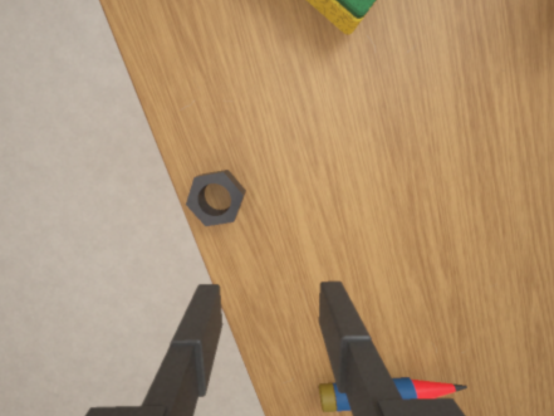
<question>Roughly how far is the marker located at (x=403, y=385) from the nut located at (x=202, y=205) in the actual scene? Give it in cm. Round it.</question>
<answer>Approx. 20cm.</answer>
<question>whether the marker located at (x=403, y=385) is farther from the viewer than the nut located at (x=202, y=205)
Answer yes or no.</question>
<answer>Yes.</answer>
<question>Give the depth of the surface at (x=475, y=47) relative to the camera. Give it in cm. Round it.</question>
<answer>Approx. 16cm.</answer>
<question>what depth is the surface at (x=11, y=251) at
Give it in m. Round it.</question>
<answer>Approx. 1.20m.</answer>
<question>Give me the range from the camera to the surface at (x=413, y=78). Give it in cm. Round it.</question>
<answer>Approx. 17cm.</answer>
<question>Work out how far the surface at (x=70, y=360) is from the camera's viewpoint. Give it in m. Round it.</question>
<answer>Approx. 1.34m.</answer>
